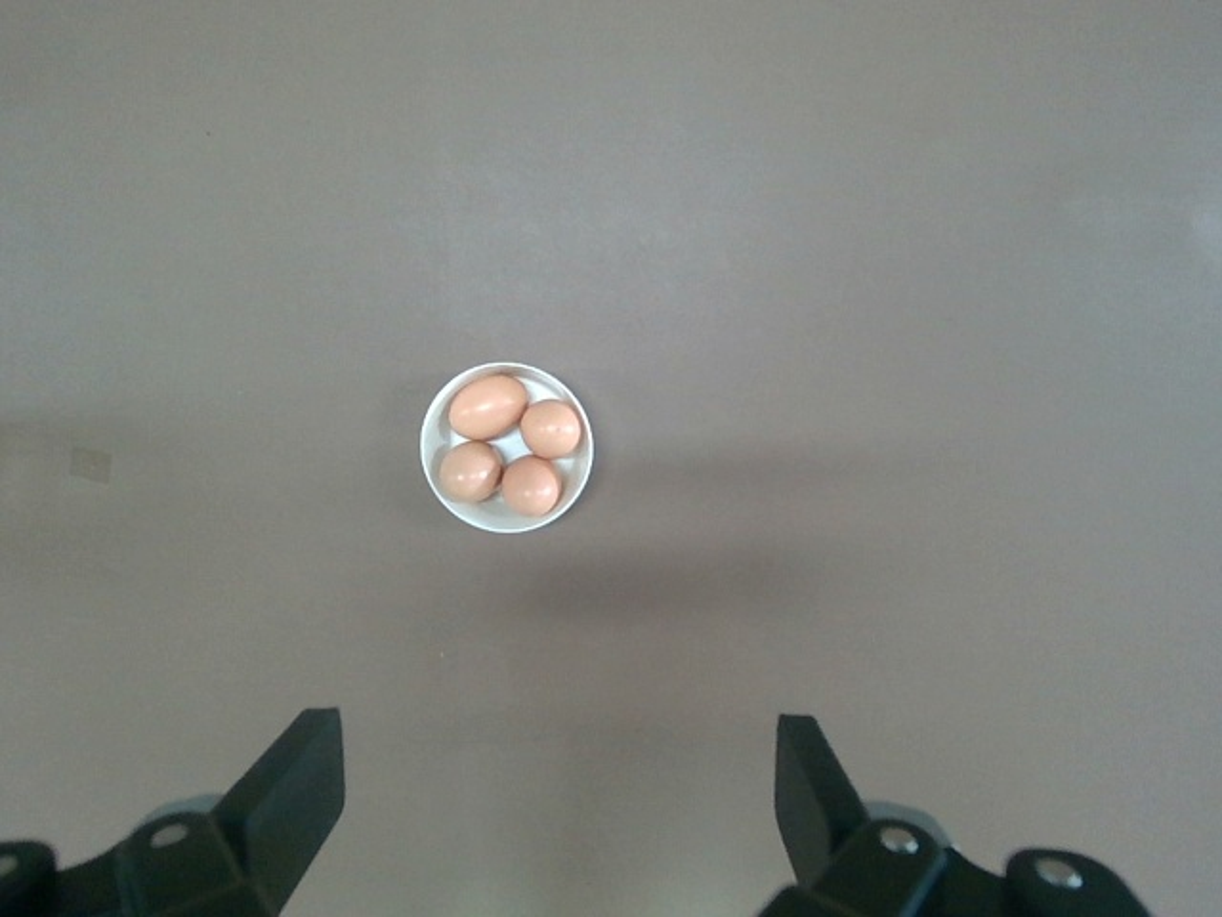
Question: Not the length, the width: how wide is the brown egg near <489, 405> (cm)?
Answer: 5.3 centimeters.

